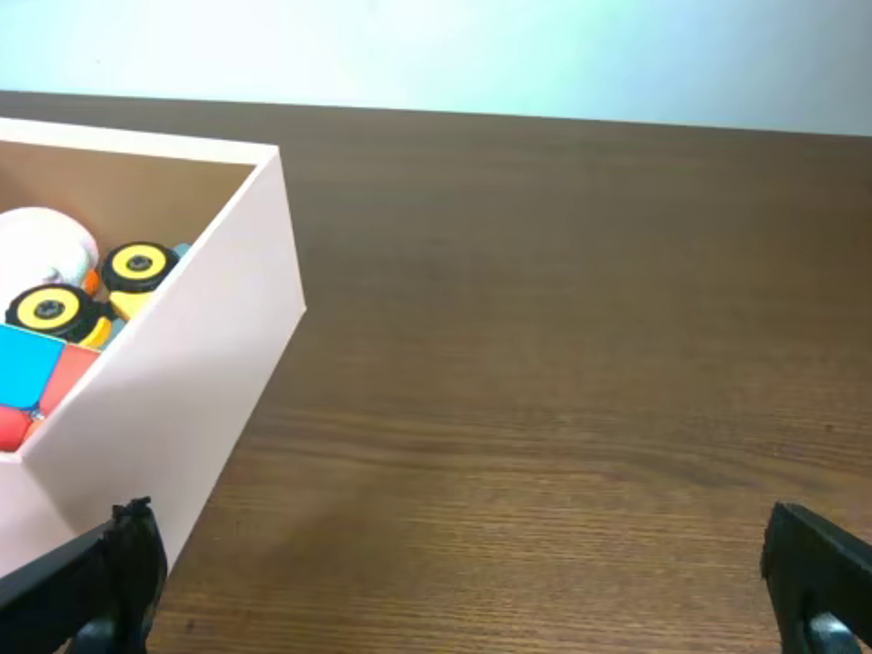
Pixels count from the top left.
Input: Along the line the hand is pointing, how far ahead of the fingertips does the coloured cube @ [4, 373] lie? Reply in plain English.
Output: 8.6 cm forward.
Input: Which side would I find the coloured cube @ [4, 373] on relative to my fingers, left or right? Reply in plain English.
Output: From what I can see, left.
